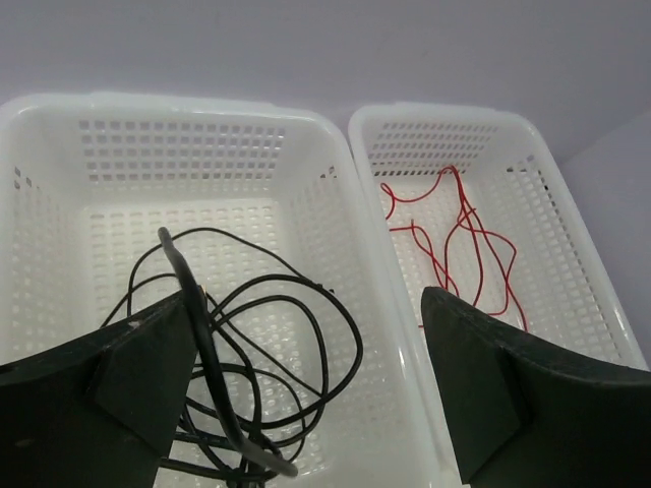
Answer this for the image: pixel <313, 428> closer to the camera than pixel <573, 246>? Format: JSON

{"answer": true}

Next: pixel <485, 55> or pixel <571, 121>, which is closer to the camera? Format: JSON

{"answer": "pixel <485, 55>"}

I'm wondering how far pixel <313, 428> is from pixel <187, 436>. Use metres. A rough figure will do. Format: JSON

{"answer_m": 0.11}

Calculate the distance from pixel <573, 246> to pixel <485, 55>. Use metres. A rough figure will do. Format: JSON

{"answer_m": 0.23}

